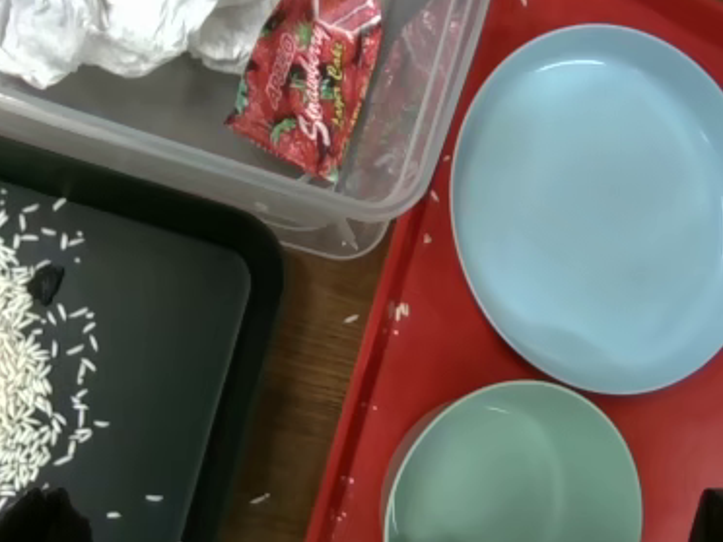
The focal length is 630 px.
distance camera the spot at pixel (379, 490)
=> It's 28.5 centimetres away.
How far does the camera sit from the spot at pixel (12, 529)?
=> About 7.9 centimetres from the camera.
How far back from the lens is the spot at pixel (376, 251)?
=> 29.7 centimetres or so.
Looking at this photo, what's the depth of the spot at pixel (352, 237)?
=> Approximately 28.6 centimetres.
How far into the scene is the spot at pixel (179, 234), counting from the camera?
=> About 27.3 centimetres from the camera.
